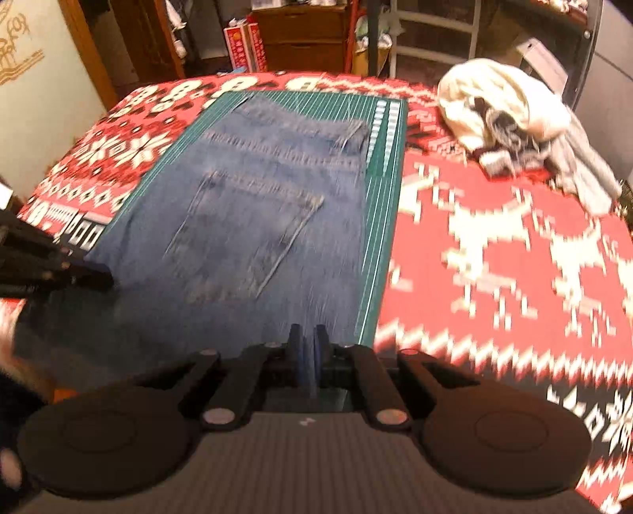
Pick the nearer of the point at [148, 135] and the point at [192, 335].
point at [192, 335]

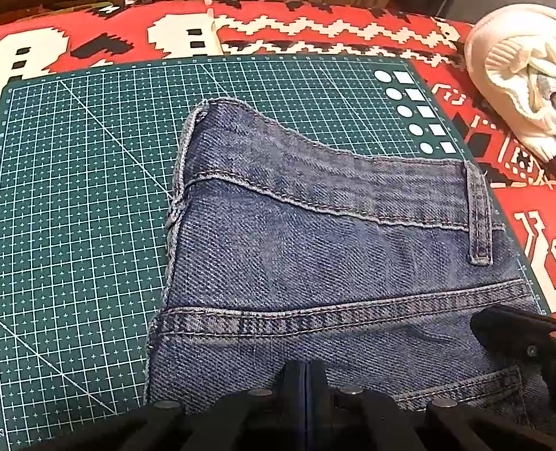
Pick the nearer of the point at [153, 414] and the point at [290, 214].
point at [153, 414]

